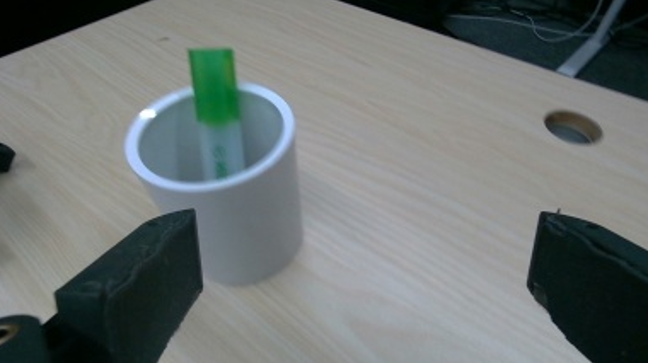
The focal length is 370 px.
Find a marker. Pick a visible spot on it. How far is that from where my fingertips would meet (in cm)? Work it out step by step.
Where the fingertips would meet: at (359, 222), depth ~ 11.2 cm
Marker: at (214, 116), depth ~ 21.0 cm
Ahead = object depth - fingertip depth = 21.0 - 11.2 = 9.8 cm
Right of the fingertips ~ -7.5 cm
Down from the fingertips ~ -5.4 cm
Distance = sqrt(ahead**2 + right**2 + down**2) = sqrt(9.8**2 + (-7.5)**2 + (-5.4)**2) = 13.5 cm
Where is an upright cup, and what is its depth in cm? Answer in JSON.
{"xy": [241, 218], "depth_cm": 18.6}
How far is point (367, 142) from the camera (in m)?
0.327
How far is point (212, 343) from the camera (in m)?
0.216
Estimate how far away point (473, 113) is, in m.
0.354
